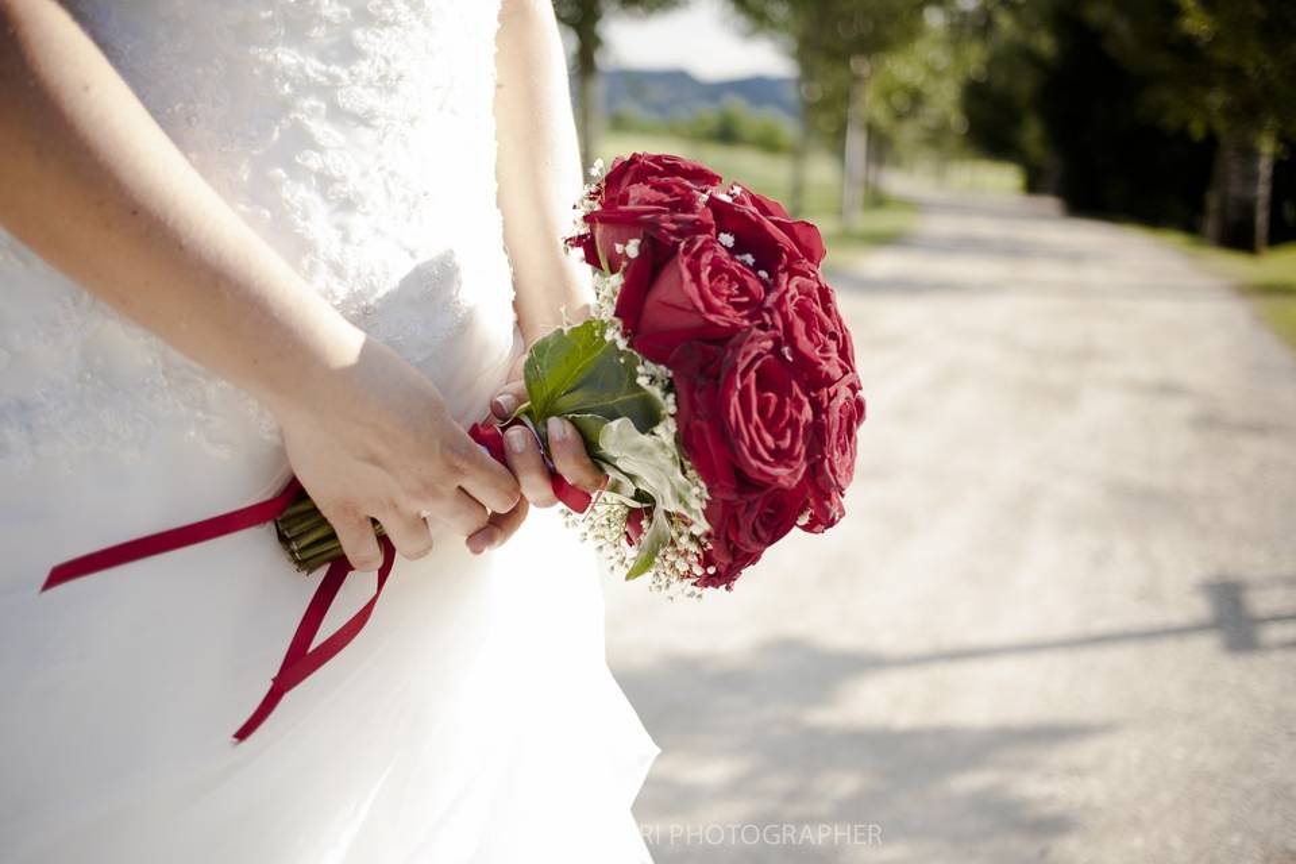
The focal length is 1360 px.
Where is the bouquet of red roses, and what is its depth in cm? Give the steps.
Location: (701, 373)
Endpoints: (677, 158), (721, 583)
Apparent size = √((721 - 677)² + (583 - 158)²) = 427 px
Physical size ≈ 22.0 cm
Distance = focal length · physical size / apparent size = 1360 · 22.0 / 427 = 70.1 cm
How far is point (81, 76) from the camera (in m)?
0.64
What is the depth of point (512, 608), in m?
0.74
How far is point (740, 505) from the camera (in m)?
0.69
